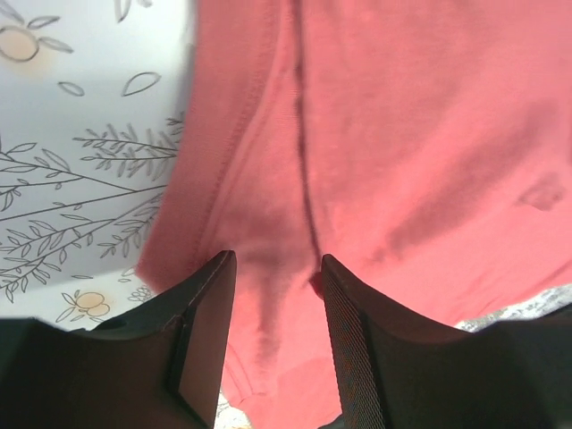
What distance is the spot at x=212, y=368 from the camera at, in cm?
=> 10.0 centimeters.
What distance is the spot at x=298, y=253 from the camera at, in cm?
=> 17.5 centimeters.
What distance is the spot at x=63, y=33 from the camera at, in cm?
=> 8.7 centimeters.
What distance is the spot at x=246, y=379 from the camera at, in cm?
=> 23.9 centimeters.
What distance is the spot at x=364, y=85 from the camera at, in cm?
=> 13.0 centimeters.
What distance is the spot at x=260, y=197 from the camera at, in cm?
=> 14.5 centimeters.
